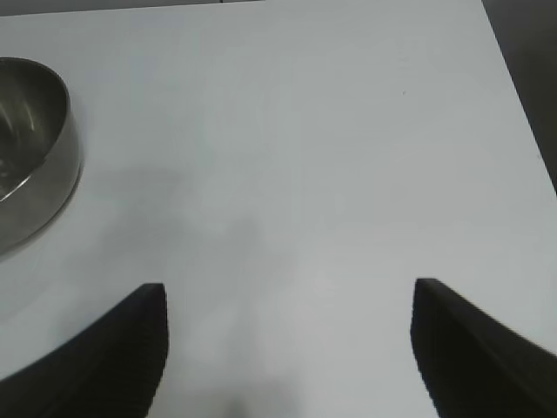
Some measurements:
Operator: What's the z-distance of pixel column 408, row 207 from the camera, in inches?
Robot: Pixel column 408, row 207 sits about 15.9 inches away.
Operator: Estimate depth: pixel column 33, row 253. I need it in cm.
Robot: Approximately 38.4 centimeters.
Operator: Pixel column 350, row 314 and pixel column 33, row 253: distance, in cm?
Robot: approx 27.1 centimeters
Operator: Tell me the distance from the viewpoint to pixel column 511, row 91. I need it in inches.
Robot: Somewhere near 19.0 inches.
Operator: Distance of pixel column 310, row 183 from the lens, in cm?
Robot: Estimated at 42.4 centimeters.
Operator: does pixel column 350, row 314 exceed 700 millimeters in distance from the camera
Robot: No
